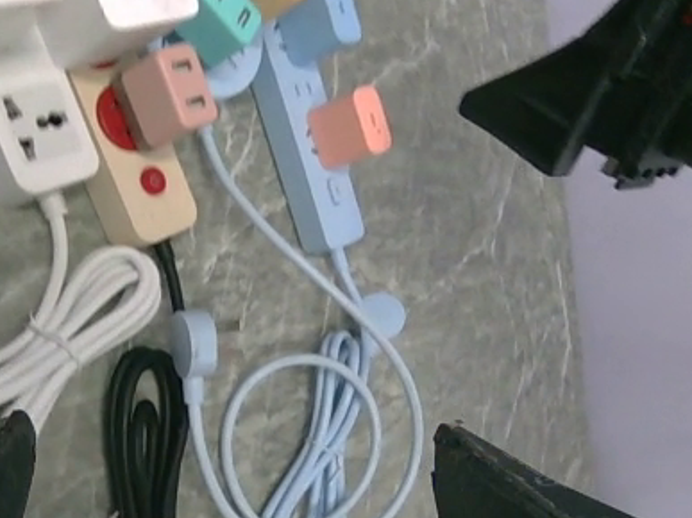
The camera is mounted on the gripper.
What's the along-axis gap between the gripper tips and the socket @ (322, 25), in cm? approximately 35.1 cm
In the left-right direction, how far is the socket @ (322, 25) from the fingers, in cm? right 4.1 cm
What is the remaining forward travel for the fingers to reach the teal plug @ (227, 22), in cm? approximately 28.4 cm
